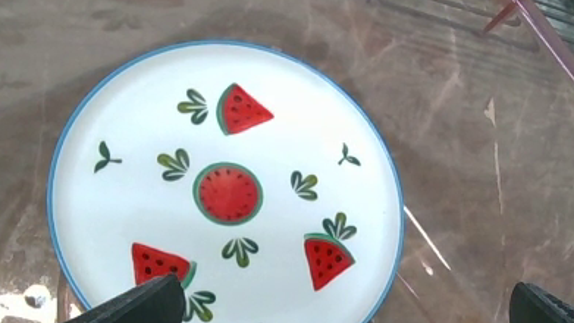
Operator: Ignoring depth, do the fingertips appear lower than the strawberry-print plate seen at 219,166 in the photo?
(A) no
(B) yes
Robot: B
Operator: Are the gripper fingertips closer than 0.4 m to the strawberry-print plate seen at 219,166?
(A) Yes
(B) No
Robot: A
